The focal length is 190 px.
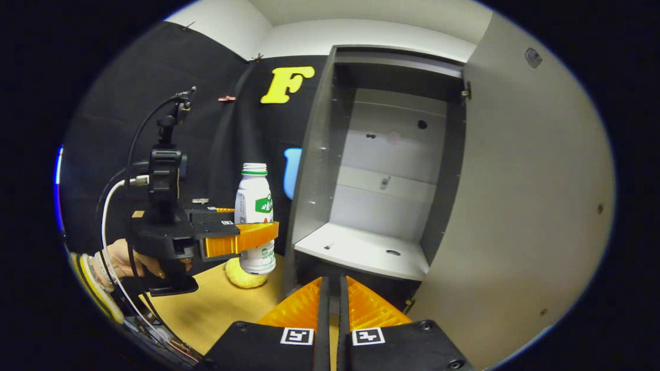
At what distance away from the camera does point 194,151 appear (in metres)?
0.76

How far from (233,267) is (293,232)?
344 mm

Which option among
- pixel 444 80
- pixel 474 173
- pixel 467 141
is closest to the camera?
pixel 474 173

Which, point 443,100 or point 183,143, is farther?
point 183,143

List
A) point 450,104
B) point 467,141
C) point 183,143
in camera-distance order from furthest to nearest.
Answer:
point 183,143 → point 450,104 → point 467,141

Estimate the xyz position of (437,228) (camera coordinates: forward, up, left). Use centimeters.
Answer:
(42.8, -12.8, -28.7)

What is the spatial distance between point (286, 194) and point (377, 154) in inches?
17.64

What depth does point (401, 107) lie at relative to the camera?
2.020ft

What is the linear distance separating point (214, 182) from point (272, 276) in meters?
0.64

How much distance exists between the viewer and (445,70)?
1.085 ft

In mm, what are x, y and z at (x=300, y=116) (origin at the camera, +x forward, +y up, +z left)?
(838, 376, 143)

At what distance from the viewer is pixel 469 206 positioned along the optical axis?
262 mm

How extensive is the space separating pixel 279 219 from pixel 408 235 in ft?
1.87

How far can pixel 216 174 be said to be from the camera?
0.90 metres

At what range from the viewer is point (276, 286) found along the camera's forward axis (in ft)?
1.99

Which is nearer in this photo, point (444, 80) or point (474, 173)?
point (474, 173)

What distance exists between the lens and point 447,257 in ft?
0.91

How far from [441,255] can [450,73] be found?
1.657ft

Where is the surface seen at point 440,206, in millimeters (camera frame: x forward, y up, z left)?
(456, -65, -309)

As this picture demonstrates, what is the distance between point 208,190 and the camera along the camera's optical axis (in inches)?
33.69

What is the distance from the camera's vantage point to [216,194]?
89.6 cm

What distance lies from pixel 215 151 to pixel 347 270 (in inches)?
37.02

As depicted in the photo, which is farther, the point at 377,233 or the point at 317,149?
the point at 377,233
